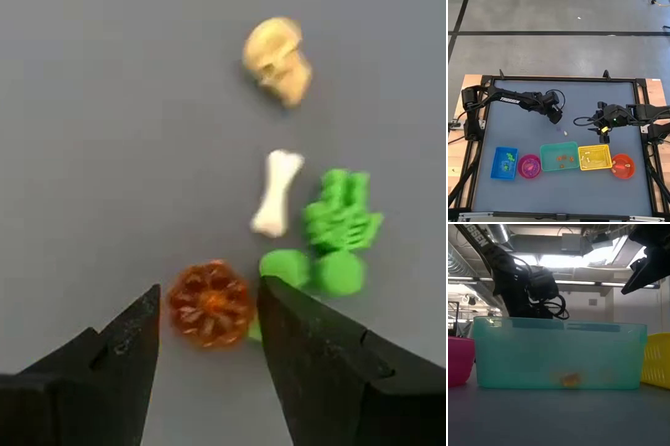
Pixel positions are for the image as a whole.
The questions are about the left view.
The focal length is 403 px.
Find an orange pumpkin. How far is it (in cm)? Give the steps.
Pixel: (208, 304)
Edges: (200, 265), (221, 347)
Span in pixels = sqrt((221 - 200)^2 + (347 - 265)^2) = 85 px
Real span: about 2.3 cm
Depth = focal length * real span / span in pixels = 403 * 2.3 / 85 = 10.9 cm
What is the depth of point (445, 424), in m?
0.04
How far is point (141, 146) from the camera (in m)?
0.12
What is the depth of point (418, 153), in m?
0.12
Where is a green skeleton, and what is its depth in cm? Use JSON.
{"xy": [338, 223], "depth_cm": 10.8}
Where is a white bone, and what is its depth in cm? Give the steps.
Pixel: (274, 194)
Edges: (266, 235), (287, 152)
Span in pixels = sqrt((287 - 266)^2 + (235 - 152)^2) = 86 px
Real span: about 2.4 cm
Depth = focal length * real span / span in pixels = 403 * 2.4 / 86 = 11.2 cm
